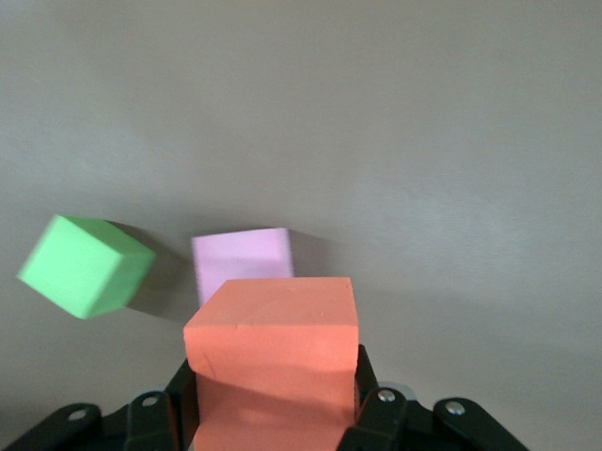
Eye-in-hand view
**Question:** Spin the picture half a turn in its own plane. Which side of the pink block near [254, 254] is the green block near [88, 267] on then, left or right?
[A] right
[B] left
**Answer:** A

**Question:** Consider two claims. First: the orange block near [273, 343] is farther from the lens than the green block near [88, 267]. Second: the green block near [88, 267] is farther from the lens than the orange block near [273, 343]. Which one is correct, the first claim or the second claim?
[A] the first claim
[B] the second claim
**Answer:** B

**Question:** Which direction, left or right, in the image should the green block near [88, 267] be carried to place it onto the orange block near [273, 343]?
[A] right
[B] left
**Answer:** A

